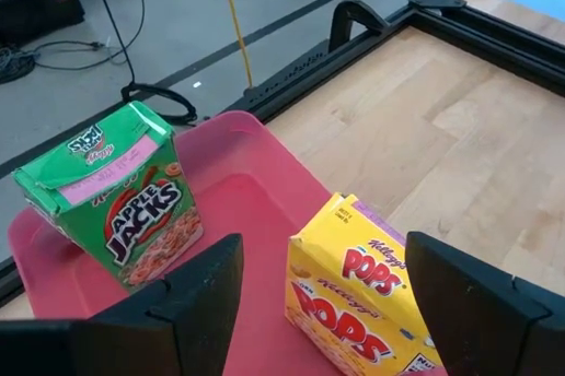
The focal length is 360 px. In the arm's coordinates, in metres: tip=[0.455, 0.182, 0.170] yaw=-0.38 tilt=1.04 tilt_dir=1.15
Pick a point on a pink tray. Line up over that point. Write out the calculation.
Pink tray: at (261, 196)
Going straight down, the gripper lands at: (289, 368)
Error right in the picture ~ -0.027 m
Error up in the picture ~ 0.138 m
Picture right, in the arm's axes = (cos(yaw), sin(yaw)) = (cos(-0.38), sin(-0.38)) = (0.929, -0.371)
Picture up, in the arm's axes = (-sin(yaw), cos(yaw)) = (0.371, 0.929)
Move = error right * picture right + error up * picture up = -0.027 * (0.929, -0.371) + 0.138 * (0.371, 0.929) = (0.026, 0.138) m
New position = tip + move = (0.455, 0.182) + (0.026, 0.138) = (0.481, 0.320) m
Distance to move = sqrt(0.026**2 + 0.138**2) = 0.140 m
Already lined up (within 0.02 m)? 0.140 >= 0.02, so no
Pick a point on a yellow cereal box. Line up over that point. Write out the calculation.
Yellow cereal box: at (350, 303)
Going straight down, the gripper lands at: (289, 368)
Error right in the picture ~ 0.023 m
Error up in the picture ~ 0.008 m
Picture right, in the arm's axes = (cos(yaw), sin(yaw)) = (cos(-0.38), sin(-0.38)) = (0.929, -0.371)
Picture up, in the arm's axes = (-sin(yaw), cos(yaw)) = (0.371, 0.929)
Move = error right * picture right + error up * picture up = 0.023 * (0.929, -0.371) + 0.008 * (0.371, 0.929) = (0.024, -0.001) m
New position = tip + move = (0.455, 0.182) + (0.024, -0.001) = (0.479, 0.181) m
Distance to move = sqrt(0.024**2 + (-0.001)**2) = 0.024 m
Already lined up (within 0.02 m)? 0.024 >= 0.02, so no
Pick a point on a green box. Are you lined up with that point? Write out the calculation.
Green box: at (105, 186)
Going straight down, the gripper lands at: (289, 368)
Error right in the picture ~ -0.104 m
Error up in the picture ~ 0.062 m
Picture right, in the arm's axes = (cos(yaw), sin(yaw)) = (cos(-0.38), sin(-0.38)) = (0.929, -0.371)
Picture up, in the arm's axes = (-sin(yaw), cos(yaw)) = (0.371, 0.929)
Move = error right * picture right + error up * picture up = -0.104 * (0.929, -0.371) + 0.062 * (0.371, 0.929) = (-0.074, 0.096) m
New position = tip + move = (0.455, 0.182) + (-0.074, 0.096) = (0.381, 0.278) m
Distance to move = sqrt((-0.074)**2 + 0.096**2) = 0.121 m
Lined up (within 0.02 m)? 0.121 >= 0.02, so no
